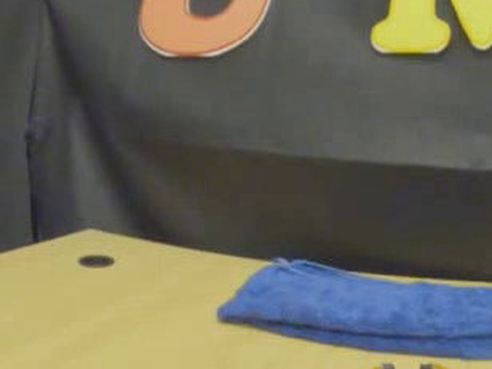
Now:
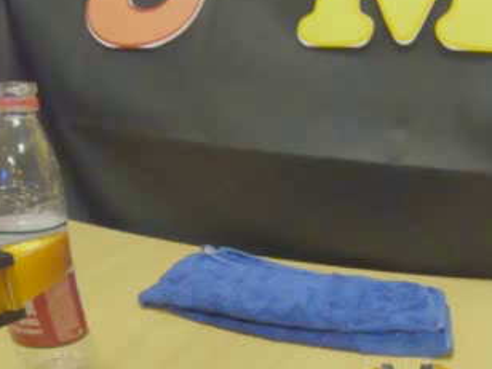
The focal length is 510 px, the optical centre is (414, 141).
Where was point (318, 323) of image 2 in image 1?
[421, 330]
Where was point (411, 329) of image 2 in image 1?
out of view
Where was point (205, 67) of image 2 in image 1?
[273, 76]
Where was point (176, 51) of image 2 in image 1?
[241, 60]
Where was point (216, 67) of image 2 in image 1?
[286, 75]
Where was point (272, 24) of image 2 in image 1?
[343, 31]
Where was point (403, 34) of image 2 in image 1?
[481, 39]
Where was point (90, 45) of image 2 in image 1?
[145, 54]
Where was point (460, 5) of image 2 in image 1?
out of view
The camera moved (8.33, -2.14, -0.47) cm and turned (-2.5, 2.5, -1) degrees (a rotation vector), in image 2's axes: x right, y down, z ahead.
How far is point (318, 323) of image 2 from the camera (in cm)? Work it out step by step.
In image 1: (421, 330)
Lens distortion: too large to triangulate
Depth: about 51.1 cm
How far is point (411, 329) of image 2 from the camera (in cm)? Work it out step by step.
In image 1: out of view, so can't triangulate
Depth: about 50.1 cm
